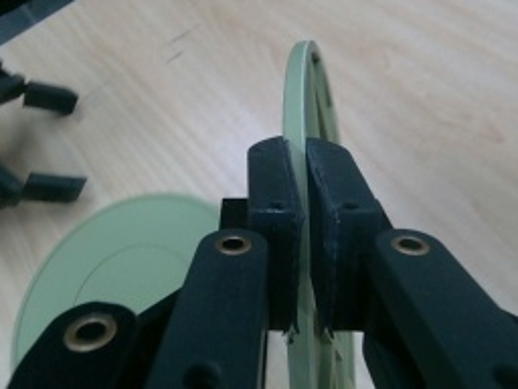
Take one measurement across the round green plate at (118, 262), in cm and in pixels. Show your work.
Physical span ≈ 14.4 cm
Edges: (15, 327), (209, 206)
Span in the image = √((209 - 15)² + (327 - 206)²) = 229 px
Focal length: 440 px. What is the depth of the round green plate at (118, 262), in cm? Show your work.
Distance = focal length × physical span / span in the image = 440 × 14.4 / 229 = 27.7 cm
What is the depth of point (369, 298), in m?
0.077
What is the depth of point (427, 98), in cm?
32.2
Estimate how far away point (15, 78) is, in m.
0.349
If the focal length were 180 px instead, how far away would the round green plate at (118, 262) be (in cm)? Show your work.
Distance = focal length × physical span / span in the image = 180 × 14.4 / 229 = 11.3 cm
